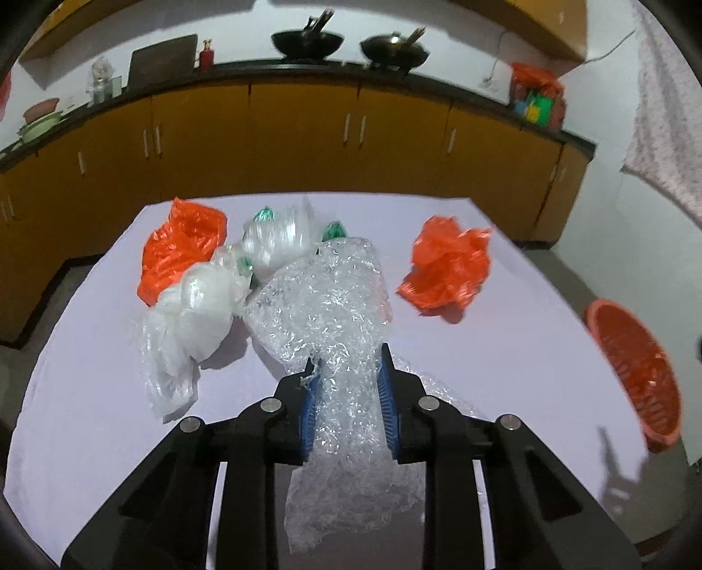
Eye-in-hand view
The camera's distance to the surface at x=373, y=66 comes out to 912 millimeters.
The camera's distance to the surface at x=438, y=254 comes out to 213 millimeters.
The camera's distance to the surface at x=281, y=239 comes out to 177 millimeters.
